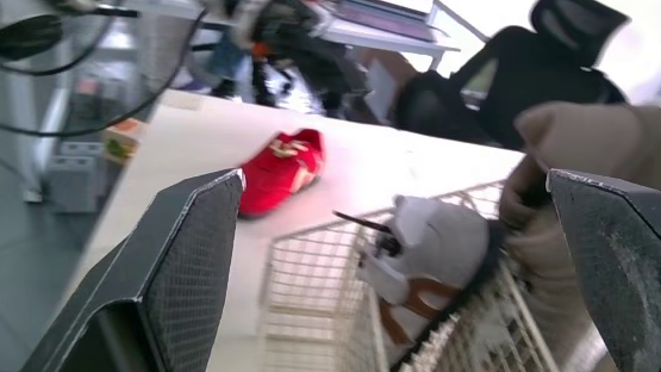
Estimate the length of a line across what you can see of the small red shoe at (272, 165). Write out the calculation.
True size: about 6.6 cm
Endpoints: (262, 150), (293, 194)
Size in the image = sqrt((293 - 262)^2 + (194 - 150)^2) = 54 px
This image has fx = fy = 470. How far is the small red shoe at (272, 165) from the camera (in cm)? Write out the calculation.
Depth = focal length * true size / size in the image = 470 * 6.6 / 54 = 57.4 cm
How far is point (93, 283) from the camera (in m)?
0.061
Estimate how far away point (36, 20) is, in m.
0.358
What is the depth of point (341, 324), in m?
0.429
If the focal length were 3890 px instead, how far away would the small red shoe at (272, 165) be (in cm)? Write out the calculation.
Depth = focal length * true size / size in the image = 3890 * 6.6 / 54 = 475.4 cm
